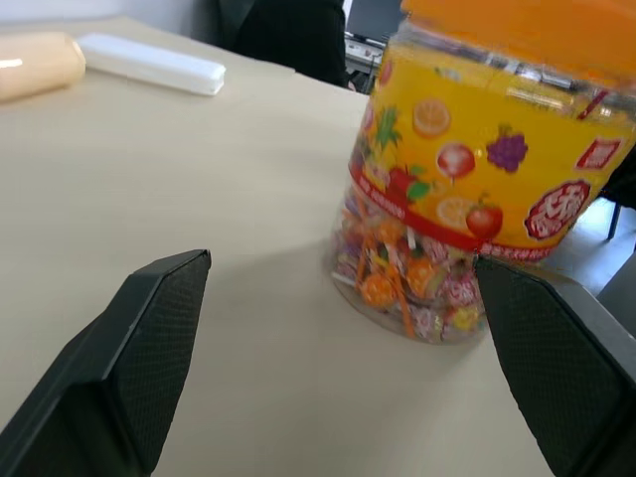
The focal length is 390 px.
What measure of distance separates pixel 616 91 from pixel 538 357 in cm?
10.1

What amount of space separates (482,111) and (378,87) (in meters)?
0.05

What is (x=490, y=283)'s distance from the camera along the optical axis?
0.10m

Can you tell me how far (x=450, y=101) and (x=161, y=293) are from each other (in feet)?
0.36

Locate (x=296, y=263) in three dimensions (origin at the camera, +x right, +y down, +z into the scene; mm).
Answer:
(-12, 14, 221)

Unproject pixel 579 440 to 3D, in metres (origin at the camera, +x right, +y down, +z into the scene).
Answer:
(0.042, 0.032, 0.062)

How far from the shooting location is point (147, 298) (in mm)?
68

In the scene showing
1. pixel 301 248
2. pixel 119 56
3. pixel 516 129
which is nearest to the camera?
pixel 516 129

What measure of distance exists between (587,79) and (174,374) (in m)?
0.14

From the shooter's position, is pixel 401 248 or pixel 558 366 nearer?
pixel 558 366

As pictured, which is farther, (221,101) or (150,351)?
(221,101)

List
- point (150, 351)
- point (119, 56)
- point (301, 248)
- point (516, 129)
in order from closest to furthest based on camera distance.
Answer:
1. point (150, 351)
2. point (516, 129)
3. point (301, 248)
4. point (119, 56)

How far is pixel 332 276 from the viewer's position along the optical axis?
215mm

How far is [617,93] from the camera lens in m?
0.12

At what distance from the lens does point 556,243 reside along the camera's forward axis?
0.516 feet

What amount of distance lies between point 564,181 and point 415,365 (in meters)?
0.10

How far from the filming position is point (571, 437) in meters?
0.06

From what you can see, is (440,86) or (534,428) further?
(440,86)

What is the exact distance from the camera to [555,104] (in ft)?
0.40

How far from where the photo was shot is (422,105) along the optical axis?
0.456ft

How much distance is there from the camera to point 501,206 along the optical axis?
14.1 cm

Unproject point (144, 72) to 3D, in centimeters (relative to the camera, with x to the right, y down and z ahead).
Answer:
(-17.8, -17.2, 39.8)
